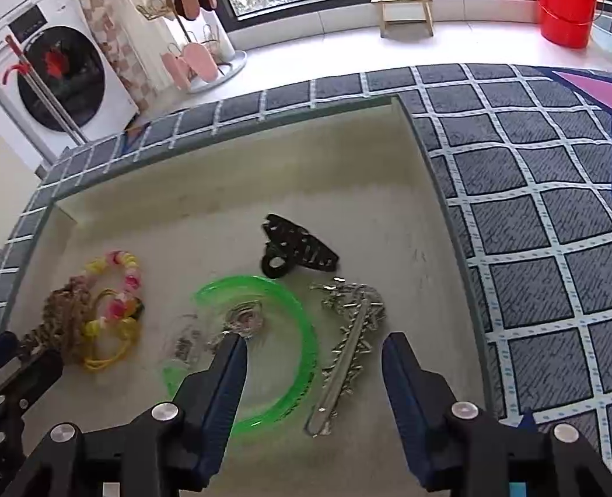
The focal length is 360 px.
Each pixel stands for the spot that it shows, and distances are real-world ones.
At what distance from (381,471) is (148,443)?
9.6 centimetres

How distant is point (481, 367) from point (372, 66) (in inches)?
56.92

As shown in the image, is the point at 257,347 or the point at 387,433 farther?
the point at 257,347

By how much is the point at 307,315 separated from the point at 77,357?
0.482ft

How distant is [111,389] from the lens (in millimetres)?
171

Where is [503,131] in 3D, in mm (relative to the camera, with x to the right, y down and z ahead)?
(129, -78, 202)

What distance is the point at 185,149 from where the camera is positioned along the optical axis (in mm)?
226

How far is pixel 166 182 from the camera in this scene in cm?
23.5

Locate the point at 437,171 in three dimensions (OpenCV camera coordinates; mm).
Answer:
(77, -45, 197)

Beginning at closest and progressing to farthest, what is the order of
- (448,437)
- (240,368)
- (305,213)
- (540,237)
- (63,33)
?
(448,437) < (240,368) < (540,237) < (305,213) < (63,33)

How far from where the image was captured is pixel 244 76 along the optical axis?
1.543 m

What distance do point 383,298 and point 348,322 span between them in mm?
20

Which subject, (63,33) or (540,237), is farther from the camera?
(63,33)

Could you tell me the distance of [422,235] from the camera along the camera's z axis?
0.175 m

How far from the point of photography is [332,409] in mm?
139

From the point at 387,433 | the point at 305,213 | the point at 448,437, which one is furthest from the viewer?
the point at 305,213

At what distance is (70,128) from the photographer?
99.7cm

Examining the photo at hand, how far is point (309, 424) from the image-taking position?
5.43 inches

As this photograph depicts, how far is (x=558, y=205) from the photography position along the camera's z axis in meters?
0.161

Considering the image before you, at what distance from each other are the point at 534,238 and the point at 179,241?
8.12 inches

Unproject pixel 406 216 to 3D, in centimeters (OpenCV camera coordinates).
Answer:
(5.3, -1.7, 18.5)

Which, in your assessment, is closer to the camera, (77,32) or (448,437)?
(448,437)

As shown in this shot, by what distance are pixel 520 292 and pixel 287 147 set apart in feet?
0.508
